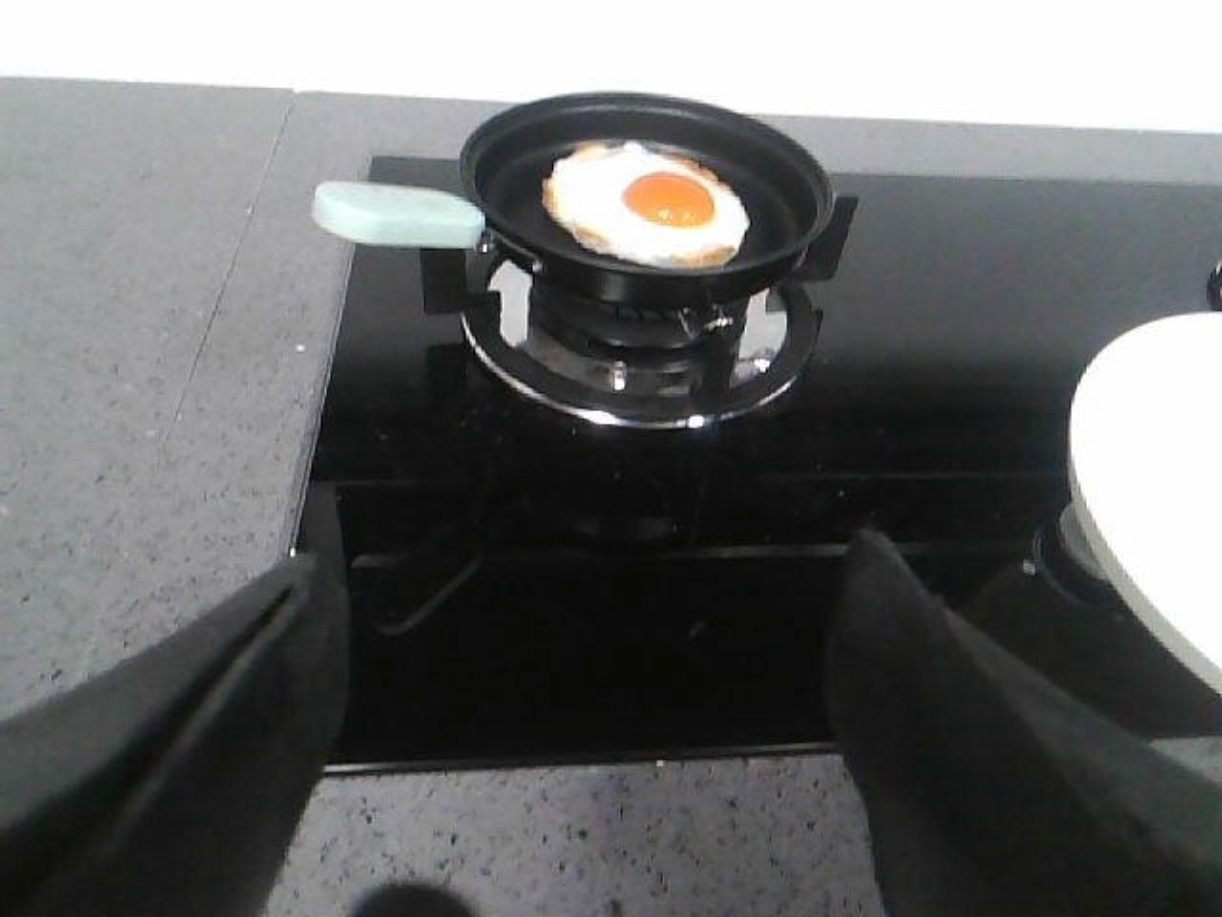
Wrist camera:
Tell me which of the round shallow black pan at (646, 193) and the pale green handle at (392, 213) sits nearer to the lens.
pale green handle
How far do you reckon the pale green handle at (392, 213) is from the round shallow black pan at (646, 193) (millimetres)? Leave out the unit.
140
